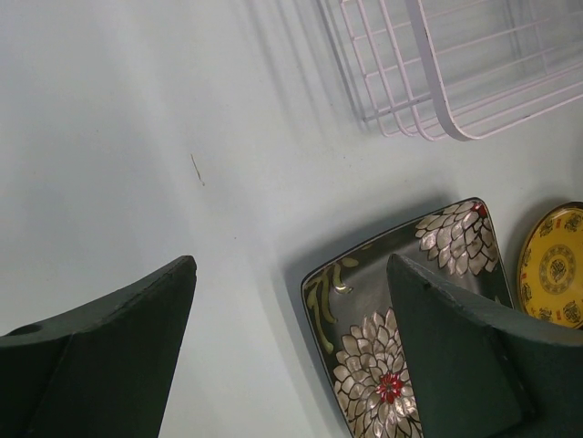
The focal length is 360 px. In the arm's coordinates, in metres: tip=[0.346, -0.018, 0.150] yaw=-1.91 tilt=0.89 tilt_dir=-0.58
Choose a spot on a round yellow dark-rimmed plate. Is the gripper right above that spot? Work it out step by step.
Round yellow dark-rimmed plate: at (551, 255)
Where the gripper would land: (242, 240)
Offset right in the picture ~ 0.335 m
Offset up in the picture ~ -0.027 m
Picture right, in the arm's axes = (cos(yaw), sin(yaw)) = (cos(-1.91), sin(-1.91)) = (-0.333, -0.943)
Picture up, in the arm's axes = (-sin(yaw), cos(yaw)) = (0.943, -0.333)
Move = offset right * picture right + offset up * picture up = 0.335 * (-0.333, -0.943) + (-0.027) * (0.943, -0.333) = (-0.137, -0.307) m
Target = tip + move = (0.346, -0.018) + (-0.137, -0.307) = (0.209, -0.325) m
Distance to move = sqrt((-0.137)**2 + (-0.307)**2) = 0.336 m
Lined up (within 0.02 m)? 0.336 >= 0.02, so no
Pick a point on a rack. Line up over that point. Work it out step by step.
Rack: at (458, 68)
Where the gripper would land: (242, 240)
Offset right in the picture ~ 0.204 m
Offset up in the picture ~ 0.156 m
Picture right, in the arm's axes = (cos(yaw), sin(yaw)) = (cos(-1.91), sin(-1.91)) = (-0.333, -0.943)
Picture up, in the arm's axes = (-sin(yaw), cos(yaw)) = (0.943, -0.333)
Move = offset right * picture right + offset up * picture up = 0.204 * (-0.333, -0.943) + 0.156 * (0.943, -0.333) = (0.079, -0.244) m
Target = tip + move = (0.346, -0.018) + (0.079, -0.244) = (0.425, -0.262) m
Distance to move = sqrt(0.079**2 + (-0.244)**2) = 0.256 m
Lined up before the move (within 0.02 m)? 0.256 >= 0.02, so no
